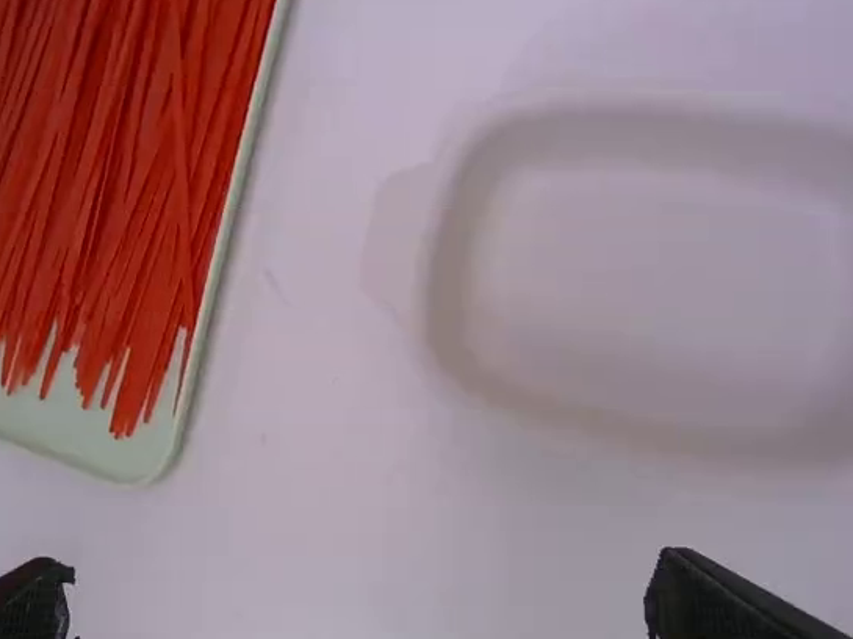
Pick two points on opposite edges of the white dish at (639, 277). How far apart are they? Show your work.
Physical size ≈ 14.7 cm
Edge pixels: (635, 440), (652, 107)
Apparent size = √((652 - 635)² + (440 - 107)²) = 333 px
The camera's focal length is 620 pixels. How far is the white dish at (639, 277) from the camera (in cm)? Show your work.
Distance = focal length × physical size / apparent size = 620 × 14.7 / 333 = 27.4 cm
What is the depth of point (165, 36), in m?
0.335
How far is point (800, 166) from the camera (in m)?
0.247
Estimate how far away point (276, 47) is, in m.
0.327
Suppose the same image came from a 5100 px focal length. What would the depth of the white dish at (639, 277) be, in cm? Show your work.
Distance = focal length × physical size / apparent size = 5100 × 14.7 / 333 = 225.1 cm
